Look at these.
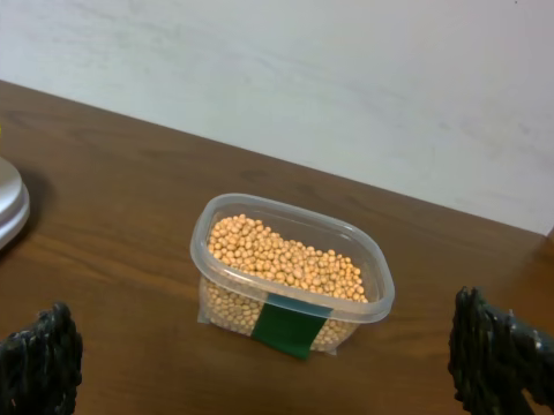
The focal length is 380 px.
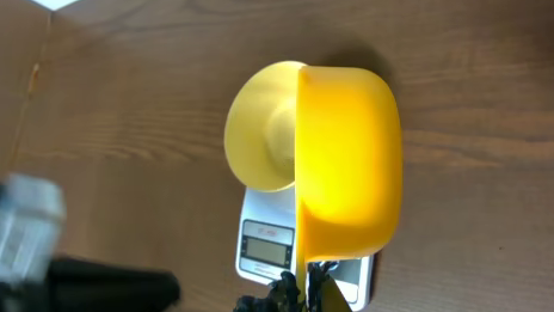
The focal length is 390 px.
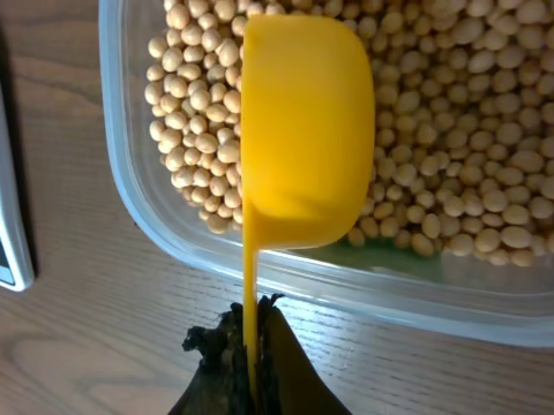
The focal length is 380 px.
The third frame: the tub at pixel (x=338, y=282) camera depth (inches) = 4.6
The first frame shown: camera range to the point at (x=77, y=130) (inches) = 19.9
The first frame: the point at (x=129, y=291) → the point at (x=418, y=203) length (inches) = 19.7
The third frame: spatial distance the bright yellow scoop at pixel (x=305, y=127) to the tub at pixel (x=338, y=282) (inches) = 2.1
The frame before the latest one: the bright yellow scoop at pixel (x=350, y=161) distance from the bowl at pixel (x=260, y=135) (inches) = 12.0
